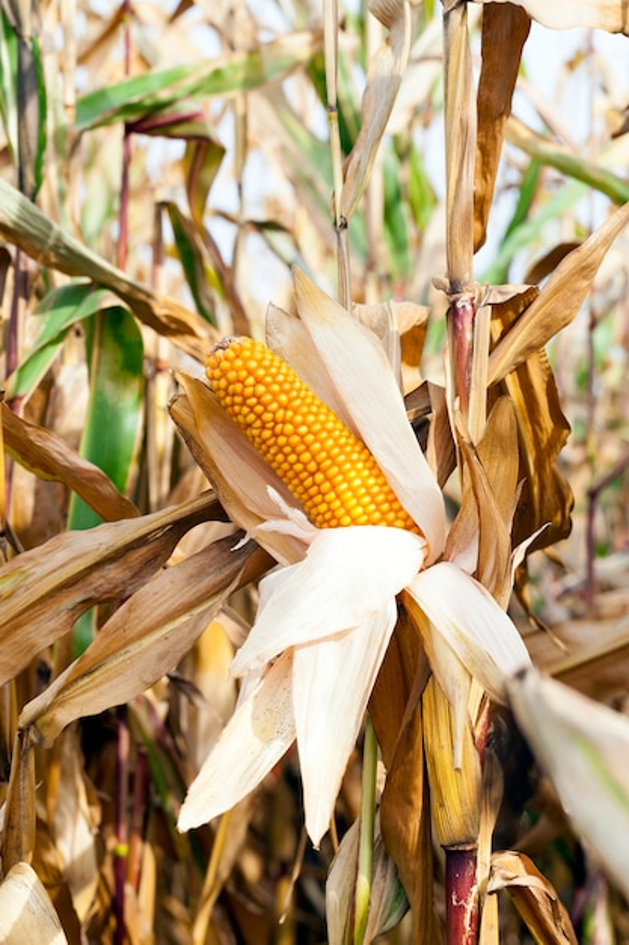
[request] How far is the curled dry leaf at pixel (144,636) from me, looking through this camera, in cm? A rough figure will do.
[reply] 85
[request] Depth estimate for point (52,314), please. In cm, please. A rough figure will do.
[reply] 113
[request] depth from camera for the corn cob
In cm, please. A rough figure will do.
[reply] 79
